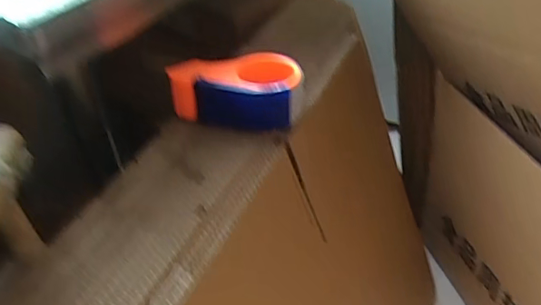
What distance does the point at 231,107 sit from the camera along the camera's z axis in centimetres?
59.3

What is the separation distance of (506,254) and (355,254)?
276mm

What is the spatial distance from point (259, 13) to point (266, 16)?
0.080ft

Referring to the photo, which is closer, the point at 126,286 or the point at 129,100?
the point at 126,286

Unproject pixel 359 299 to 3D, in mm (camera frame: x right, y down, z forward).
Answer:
(173, 284, 987)

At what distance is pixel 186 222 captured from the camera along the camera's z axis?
1.624 feet

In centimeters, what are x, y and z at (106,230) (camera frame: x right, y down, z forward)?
(-15.8, 7.5, 49.1)

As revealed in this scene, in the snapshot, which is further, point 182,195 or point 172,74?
point 172,74

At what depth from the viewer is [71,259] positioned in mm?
463

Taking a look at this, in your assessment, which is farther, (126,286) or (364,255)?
(364,255)

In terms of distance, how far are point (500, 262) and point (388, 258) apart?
0.202 metres

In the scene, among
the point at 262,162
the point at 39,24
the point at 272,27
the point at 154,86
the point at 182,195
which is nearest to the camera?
the point at 39,24

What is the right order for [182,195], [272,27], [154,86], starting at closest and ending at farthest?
[182,195]
[272,27]
[154,86]

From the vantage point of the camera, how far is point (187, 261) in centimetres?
45.9

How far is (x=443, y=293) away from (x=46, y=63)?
2.777 feet

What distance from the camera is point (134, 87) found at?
40.33 inches

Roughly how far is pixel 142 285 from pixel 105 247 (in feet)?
0.195

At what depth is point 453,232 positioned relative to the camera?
38.43 inches

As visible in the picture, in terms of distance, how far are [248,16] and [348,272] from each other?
499 millimetres

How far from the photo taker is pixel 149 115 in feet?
3.553

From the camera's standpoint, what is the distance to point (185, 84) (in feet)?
1.890

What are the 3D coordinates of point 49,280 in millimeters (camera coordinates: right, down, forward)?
(-191, 110, 441)

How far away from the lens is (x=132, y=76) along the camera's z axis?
1.001 m
